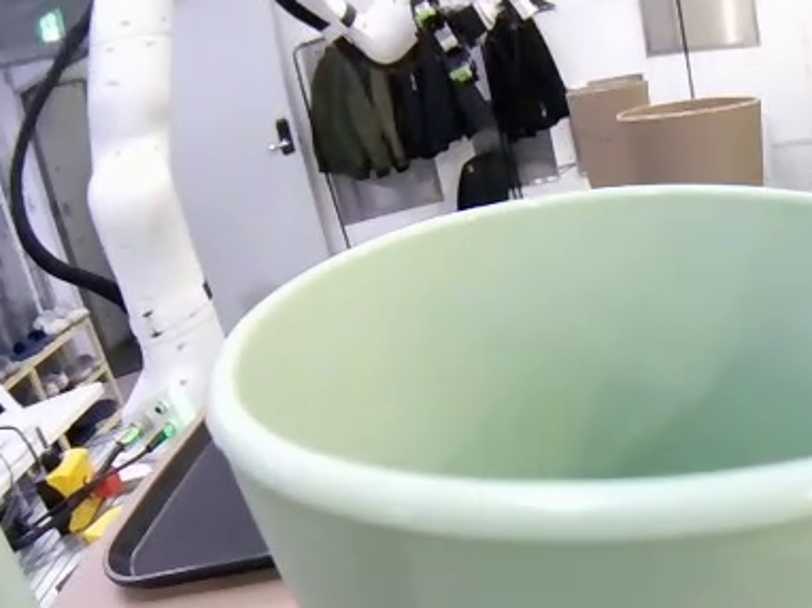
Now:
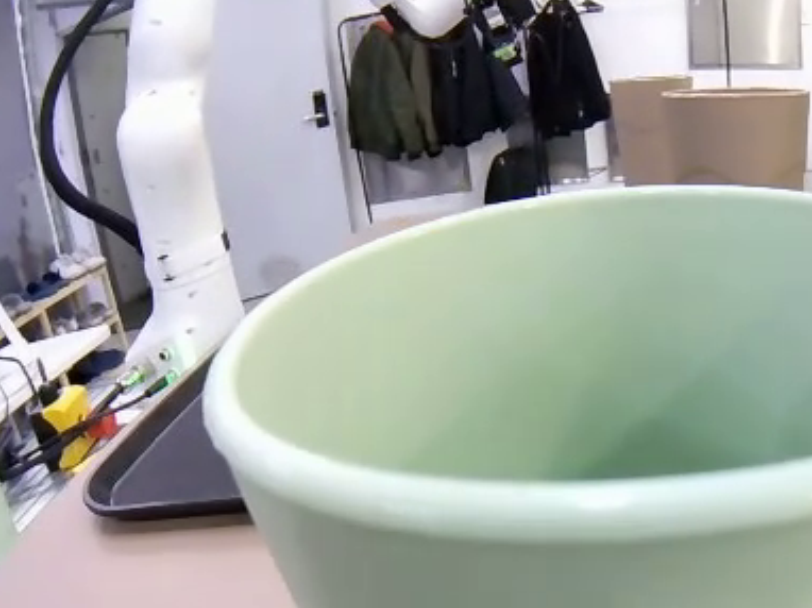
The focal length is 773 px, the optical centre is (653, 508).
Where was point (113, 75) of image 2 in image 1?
[75, 127]
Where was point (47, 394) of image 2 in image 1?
[49, 459]
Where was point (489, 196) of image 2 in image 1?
[462, 203]
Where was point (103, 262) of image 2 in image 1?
[86, 314]
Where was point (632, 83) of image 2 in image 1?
[588, 96]
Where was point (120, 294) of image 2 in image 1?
[106, 342]
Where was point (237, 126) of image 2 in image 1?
[203, 163]
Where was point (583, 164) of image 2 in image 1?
[552, 162]
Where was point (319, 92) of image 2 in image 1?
[282, 120]
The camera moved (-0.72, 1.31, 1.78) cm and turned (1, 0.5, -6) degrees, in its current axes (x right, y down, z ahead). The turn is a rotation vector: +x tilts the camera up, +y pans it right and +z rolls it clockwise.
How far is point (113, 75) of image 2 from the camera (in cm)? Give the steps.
Match in image 1: (75, 127)
Lens distortion: too large to triangulate
Depth by eye: about 340.4 cm
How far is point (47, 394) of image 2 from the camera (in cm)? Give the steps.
Match in image 1: (49, 459)
Lens distortion: too large to triangulate
Depth by eye: about 71.2 cm
